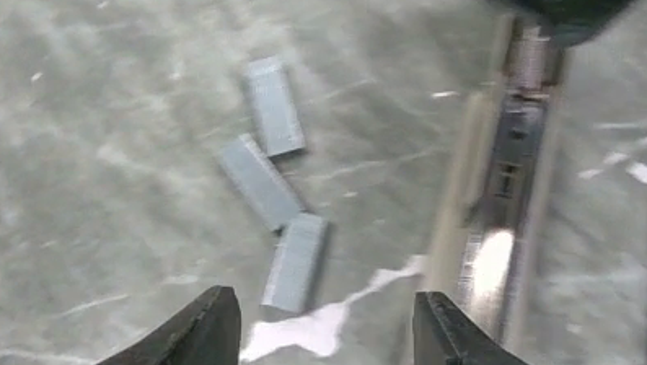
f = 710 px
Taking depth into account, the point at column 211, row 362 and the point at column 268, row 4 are 17.3 centimeters apart.
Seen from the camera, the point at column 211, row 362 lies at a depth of 12.2 centimeters.
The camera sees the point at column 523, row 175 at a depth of 21.6 centimeters.
